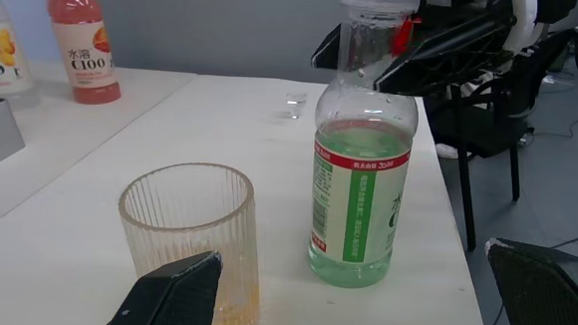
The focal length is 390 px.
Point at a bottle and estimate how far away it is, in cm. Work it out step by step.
Position in the image: (74, 8)
Edge pixels: (61, 48), (107, 35)
Span in pixels = √((107 - 61)² + (48 - 35)²) = 48 px
True span ≈ 6.1 cm
Depth = focal length · true span / span in pixels = 390 · 6.1 / 48 = 49.6 cm
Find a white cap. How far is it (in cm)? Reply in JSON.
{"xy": [389, 3], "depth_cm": 18.3}
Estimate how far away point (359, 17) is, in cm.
19.2
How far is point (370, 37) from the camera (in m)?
0.196
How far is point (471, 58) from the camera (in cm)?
20.7
